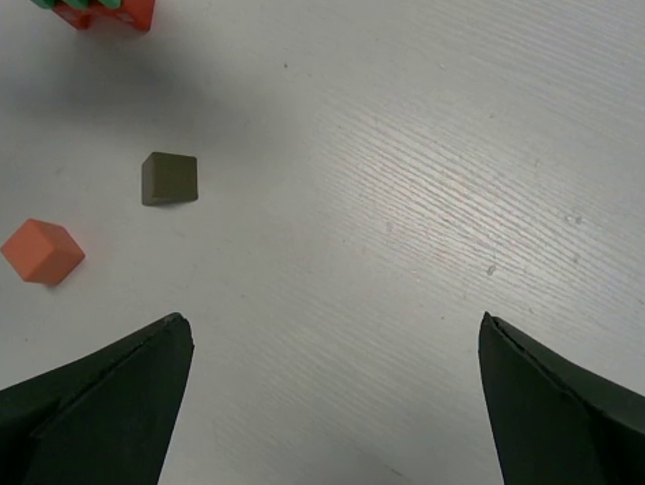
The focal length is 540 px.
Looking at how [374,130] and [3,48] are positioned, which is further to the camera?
[3,48]

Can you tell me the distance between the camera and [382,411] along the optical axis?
308 mm

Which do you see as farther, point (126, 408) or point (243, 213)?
point (243, 213)

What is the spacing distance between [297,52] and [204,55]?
6.5cm

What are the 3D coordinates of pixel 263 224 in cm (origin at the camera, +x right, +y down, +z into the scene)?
(-3.7, -1.1, 34.4)

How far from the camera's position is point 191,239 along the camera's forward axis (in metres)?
0.35

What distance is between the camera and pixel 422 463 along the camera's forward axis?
0.980 ft

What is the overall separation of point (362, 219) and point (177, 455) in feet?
0.61

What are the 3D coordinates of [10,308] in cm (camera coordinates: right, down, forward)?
(-21.5, 4.6, 38.0)

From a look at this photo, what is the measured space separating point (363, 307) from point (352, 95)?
133 millimetres

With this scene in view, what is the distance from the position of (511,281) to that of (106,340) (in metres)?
0.26

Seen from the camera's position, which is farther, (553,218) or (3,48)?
(3,48)

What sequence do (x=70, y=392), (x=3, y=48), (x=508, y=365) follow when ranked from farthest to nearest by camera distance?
(x=3, y=48) > (x=508, y=365) > (x=70, y=392)

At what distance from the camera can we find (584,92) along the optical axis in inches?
12.07

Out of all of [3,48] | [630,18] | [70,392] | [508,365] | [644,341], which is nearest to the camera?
[70,392]

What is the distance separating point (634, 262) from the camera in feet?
0.94

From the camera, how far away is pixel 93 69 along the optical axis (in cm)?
39.1

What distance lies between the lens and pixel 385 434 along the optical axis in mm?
306

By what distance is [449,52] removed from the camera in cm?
33.0

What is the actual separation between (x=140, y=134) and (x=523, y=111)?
0.25 metres

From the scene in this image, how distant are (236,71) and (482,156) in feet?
0.56

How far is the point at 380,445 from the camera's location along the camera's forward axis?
12.04 inches

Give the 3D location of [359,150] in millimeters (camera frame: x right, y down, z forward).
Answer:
(23, -57, 335)
